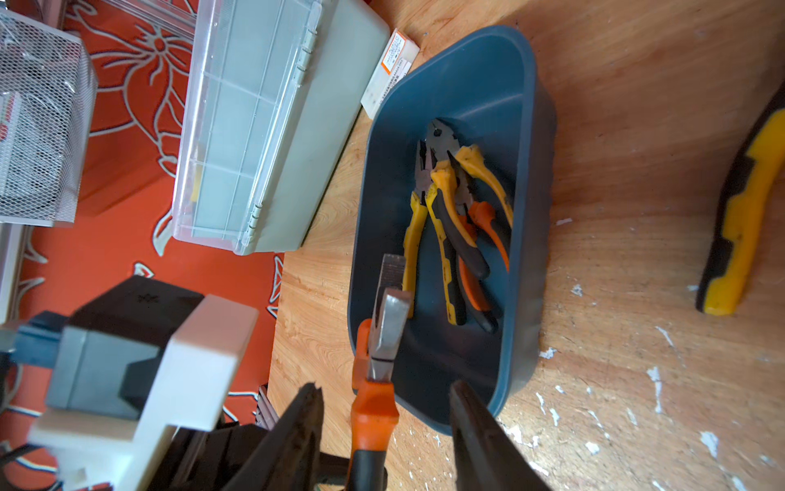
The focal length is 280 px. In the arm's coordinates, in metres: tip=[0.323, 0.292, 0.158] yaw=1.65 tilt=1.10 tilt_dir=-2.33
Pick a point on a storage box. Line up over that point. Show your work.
Storage box: at (527, 127)
Going straight down, the gripper lands at: (508, 372)
Gap right in the image ≈ 0.026 m
Gap up in the image ≈ 0.119 m
Image right, in the arm's axes = (cos(yaw), sin(yaw)) = (cos(1.65), sin(1.65)) = (-0.079, 0.997)
Image up, in the arm's axes = (-sin(yaw), cos(yaw)) = (-0.997, -0.079)
Move = gap right × image right + gap up × image up = 0.026 × (-0.079, 0.997) + 0.119 × (-0.997, -0.079) = (-0.121, 0.017) m
Goal = tip + move = (0.323, 0.292) + (-0.121, 0.017) = (0.202, 0.309) m
Length of the move = √((-0.121)² + 0.017²) = 0.122 m
Lined up to begin with (within 0.02 m)? 0.122 ≥ 0.02, so no
